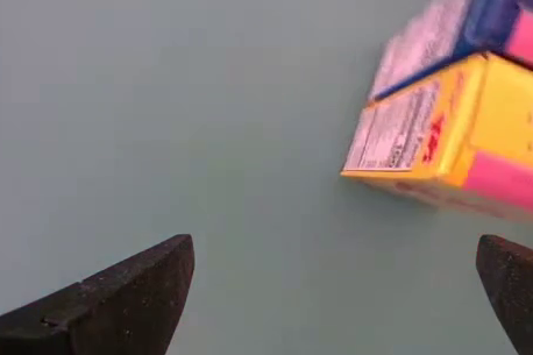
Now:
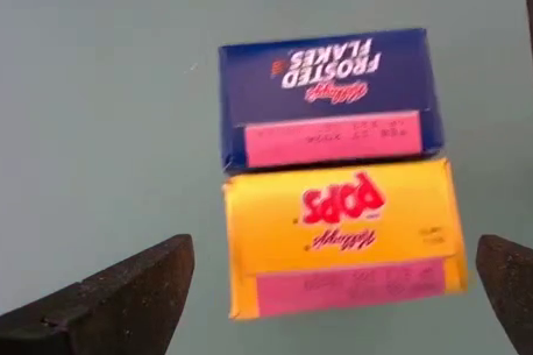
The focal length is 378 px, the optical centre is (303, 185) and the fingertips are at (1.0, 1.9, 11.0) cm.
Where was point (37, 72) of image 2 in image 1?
out of view
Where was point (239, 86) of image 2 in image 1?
out of view
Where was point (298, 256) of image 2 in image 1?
[518, 150]
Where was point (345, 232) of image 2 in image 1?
out of view
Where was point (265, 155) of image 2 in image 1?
[526, 47]
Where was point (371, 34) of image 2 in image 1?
out of view
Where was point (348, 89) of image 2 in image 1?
out of view
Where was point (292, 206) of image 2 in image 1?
[532, 104]
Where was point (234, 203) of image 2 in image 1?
[485, 77]
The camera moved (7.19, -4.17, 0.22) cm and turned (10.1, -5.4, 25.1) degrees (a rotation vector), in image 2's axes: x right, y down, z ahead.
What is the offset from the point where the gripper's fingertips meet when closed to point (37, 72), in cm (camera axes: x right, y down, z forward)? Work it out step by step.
Same point in image 1: out of view, so can't triangulate
Depth by eye ≈ 24.9 cm
Right of the camera ≈ -17.7 cm
Down from the camera ≈ -7.5 cm
From the fingertips = (right, down, depth) − fingertips = (-17.7, -7.5, 24.9) − (1.0, 1.9, 11.0) = (-18.7, -9.4, 13.9) cm
If I closed now, would that point be between the fingertips? no
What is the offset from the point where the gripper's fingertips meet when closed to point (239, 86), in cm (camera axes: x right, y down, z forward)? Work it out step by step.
Same point in image 1: out of view, so can't triangulate
Depth by eye ≈ 12.0 cm
Right of the camera = (x − centre x) × depth / focal length = (239 − 303) × 12.0 / 378 = -2.0 cm
Down from the camera = (y − centre y) × depth / focal length = (86 − 185) × 12.0 / 378 = -3.1 cm
From the fingertips = (right, down, depth) − fingertips = (-2.0, -3.1, 12.0) − (1.0, 1.9, 11.0) = (-3.0, -5.0, 1.0) cm
If I closed now, would that point be between the fingertips? no
